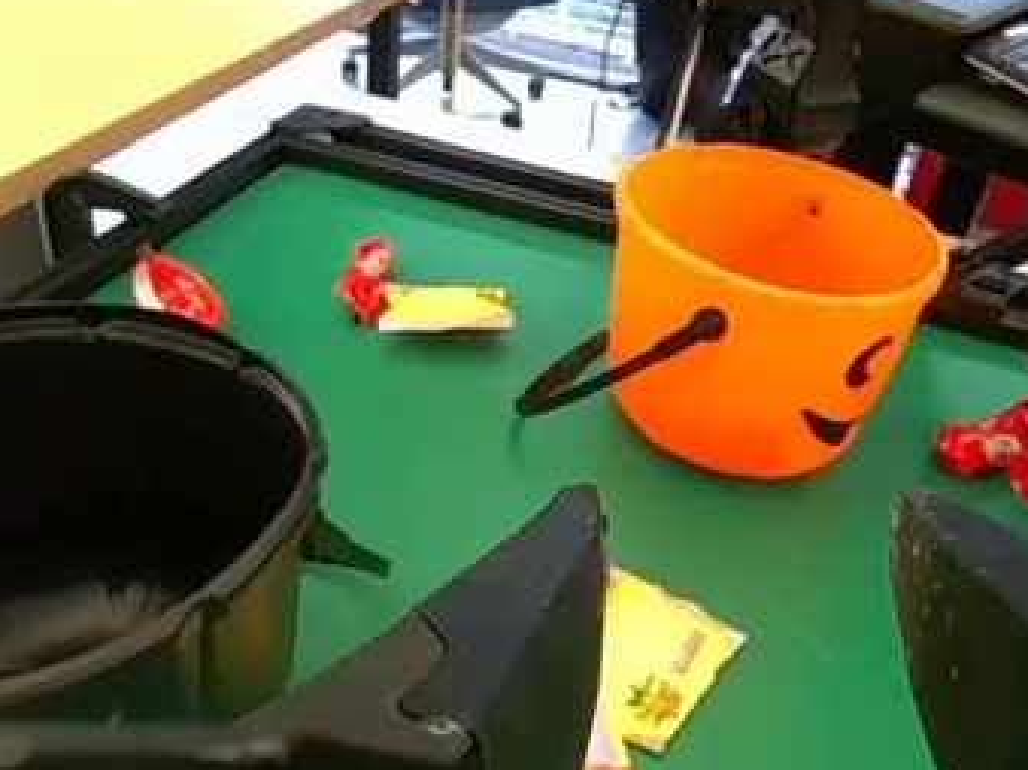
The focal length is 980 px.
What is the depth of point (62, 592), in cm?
38.9
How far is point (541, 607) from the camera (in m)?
0.075
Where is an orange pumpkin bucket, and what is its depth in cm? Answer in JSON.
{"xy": [814, 265], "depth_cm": 60.3}
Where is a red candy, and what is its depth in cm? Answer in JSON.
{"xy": [980, 444], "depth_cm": 57.2}
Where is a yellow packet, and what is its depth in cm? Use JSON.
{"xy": [671, 647], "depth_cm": 43.1}
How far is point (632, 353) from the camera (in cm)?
50.7
